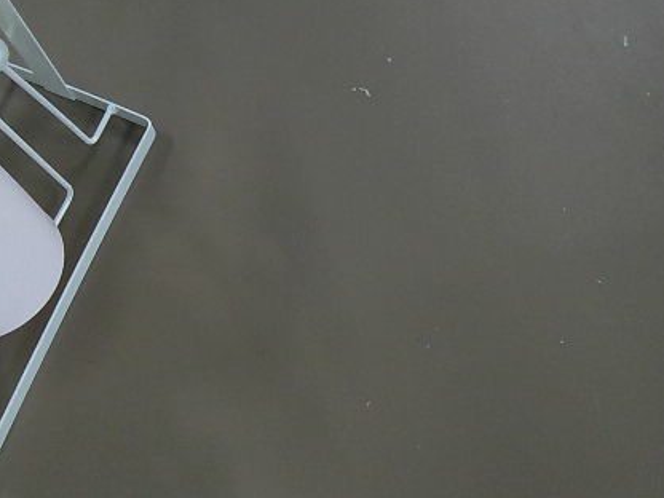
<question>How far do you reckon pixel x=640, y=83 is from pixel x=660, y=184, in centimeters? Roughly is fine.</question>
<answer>7 cm</answer>
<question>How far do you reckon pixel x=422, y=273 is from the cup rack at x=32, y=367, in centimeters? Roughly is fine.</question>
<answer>22 cm</answer>
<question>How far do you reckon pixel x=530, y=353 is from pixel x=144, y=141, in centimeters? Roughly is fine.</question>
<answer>25 cm</answer>
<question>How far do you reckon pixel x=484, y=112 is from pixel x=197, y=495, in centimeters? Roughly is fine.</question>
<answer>28 cm</answer>
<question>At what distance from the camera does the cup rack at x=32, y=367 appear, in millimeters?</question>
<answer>397 mm</answer>
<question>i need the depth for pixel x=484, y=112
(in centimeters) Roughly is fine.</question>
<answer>46 cm</answer>
